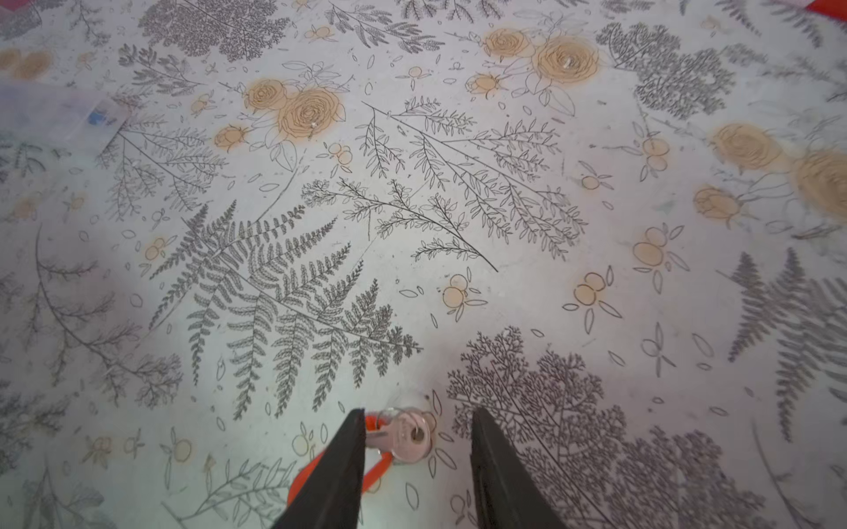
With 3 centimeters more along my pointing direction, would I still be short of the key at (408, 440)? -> Nope.
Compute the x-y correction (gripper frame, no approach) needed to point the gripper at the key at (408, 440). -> Left by 0.3 centimeters, down by 3.2 centimeters.
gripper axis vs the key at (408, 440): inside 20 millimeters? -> Nope.
